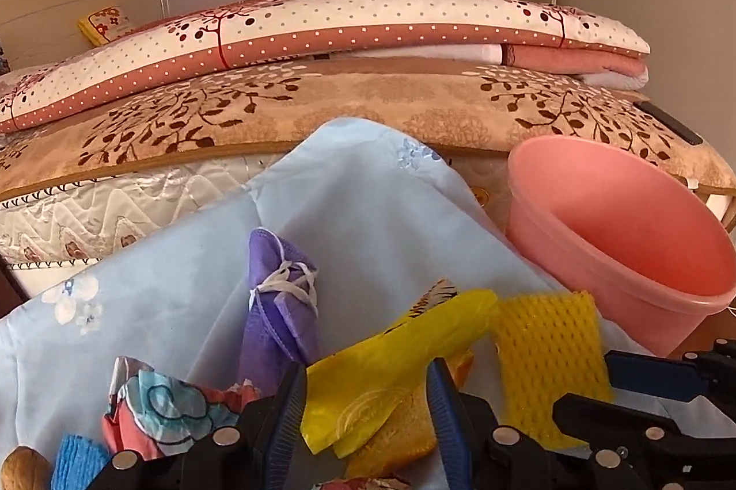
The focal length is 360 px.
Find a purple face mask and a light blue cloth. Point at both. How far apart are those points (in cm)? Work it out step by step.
Purple face mask: pixel (281, 302), depth ≈ 15.1 cm
Light blue cloth: pixel (180, 268), depth ≈ 20.4 cm
Offset in the image plane ≈ 8.3 cm
Depth offset = 20.4 − 15.1 = 5.3 cm
Total distance = √(offset in the image plane² + depth offset²) = √(8.3² + 5.3²) = 9.8 cm
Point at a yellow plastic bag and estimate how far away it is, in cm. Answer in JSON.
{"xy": [393, 360], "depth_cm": 13.2}
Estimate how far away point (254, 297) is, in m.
0.160
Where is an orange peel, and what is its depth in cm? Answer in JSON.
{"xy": [398, 436], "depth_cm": 13.1}
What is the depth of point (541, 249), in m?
0.205
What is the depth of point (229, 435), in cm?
7.6
